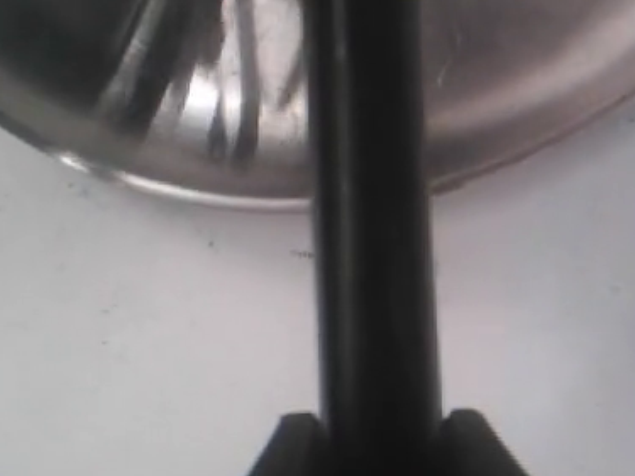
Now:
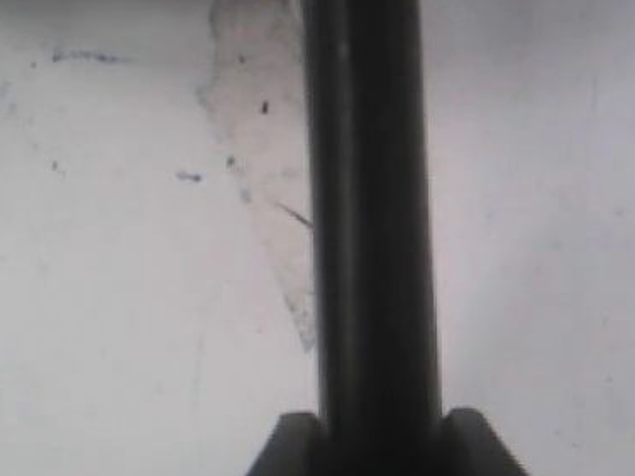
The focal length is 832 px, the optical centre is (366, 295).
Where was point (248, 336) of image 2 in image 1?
hidden
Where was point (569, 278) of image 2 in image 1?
[576, 347]
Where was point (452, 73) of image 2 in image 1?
[493, 199]
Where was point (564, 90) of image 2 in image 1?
[571, 213]
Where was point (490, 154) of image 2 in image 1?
[518, 256]
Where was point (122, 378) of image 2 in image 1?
[237, 414]
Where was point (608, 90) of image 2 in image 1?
[602, 214]
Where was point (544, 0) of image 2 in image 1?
[557, 153]
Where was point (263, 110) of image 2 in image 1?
hidden
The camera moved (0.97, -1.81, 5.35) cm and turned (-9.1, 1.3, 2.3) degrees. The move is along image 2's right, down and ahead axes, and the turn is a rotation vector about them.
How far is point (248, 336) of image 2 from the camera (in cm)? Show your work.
Match in image 1: hidden, so can't triangulate
Estimated depth: about 15.6 cm
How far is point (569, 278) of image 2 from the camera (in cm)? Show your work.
Match in image 1: (576, 347)
Lens distortion: small
With the camera's turn undone = (576, 347) rotated by (9.1, -1.3, -2.3) degrees = (556, 207)
Shift in y = 207 - 278 = -71 px
Pixels from centre = 207 - 295 = -88 px
Depth = (focal length * move down - pixels from centre * move ahead) / shift = (832 * (-1.81) - (-88) * 5.35) / (-71) = (-1505.92 - (-470.8)) / (-71) = -1035.12 / (-71) = 14.6 cm
